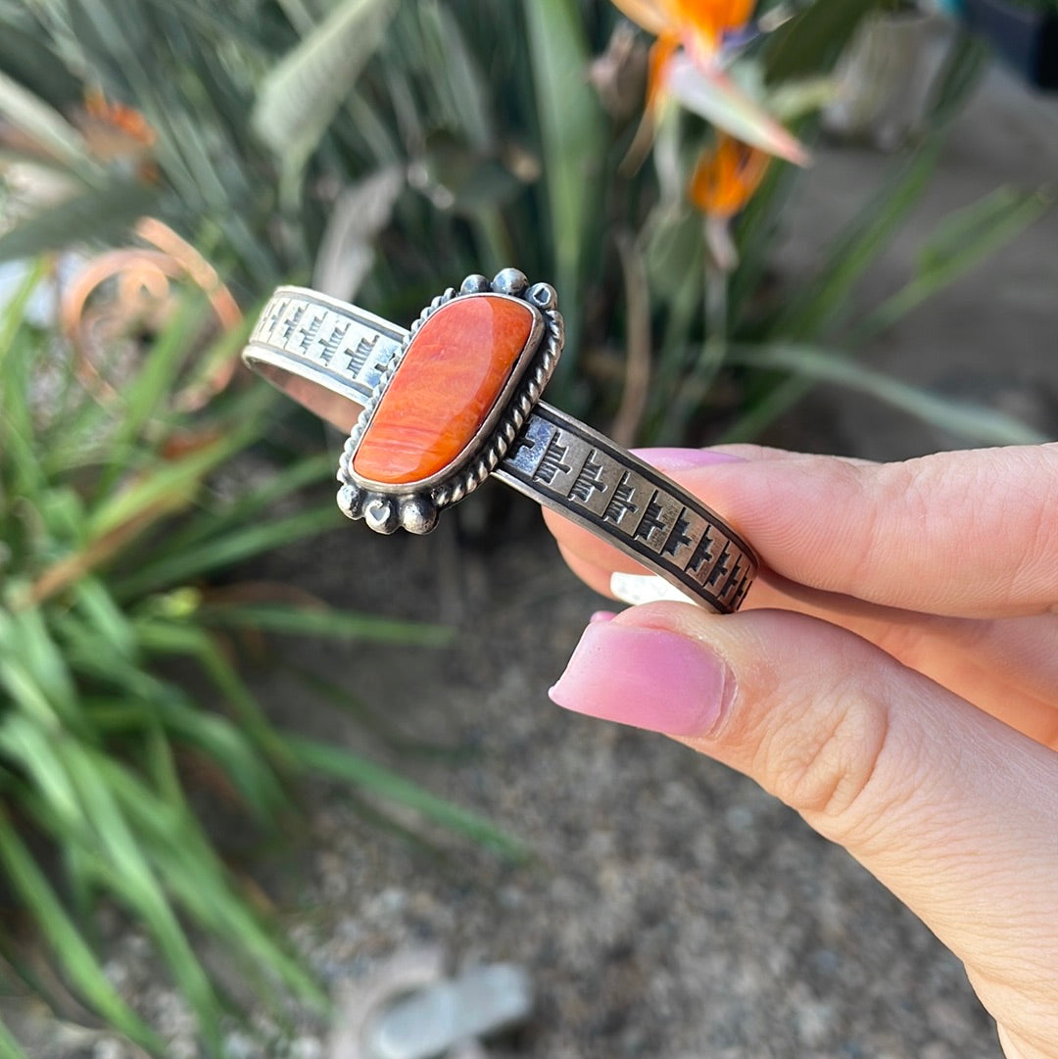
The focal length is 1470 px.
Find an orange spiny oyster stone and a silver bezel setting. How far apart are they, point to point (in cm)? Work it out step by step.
Orange spiny oyster stone: pixel (444, 388), depth ~ 15.3 cm
Silver bezel setting: pixel (482, 442), depth ~ 15.1 cm
Offset in the image plane ~ 0.7 cm
Depth offset = 15.3 - 15.1 = 0.2 cm
Total distance = sqrt(offset in the image plane**2 + depth offset**2) = sqrt(0.7**2 + 0.2**2) = 0.7 cm
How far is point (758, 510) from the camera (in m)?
0.162
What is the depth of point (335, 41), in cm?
19.3
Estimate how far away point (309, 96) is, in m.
0.205
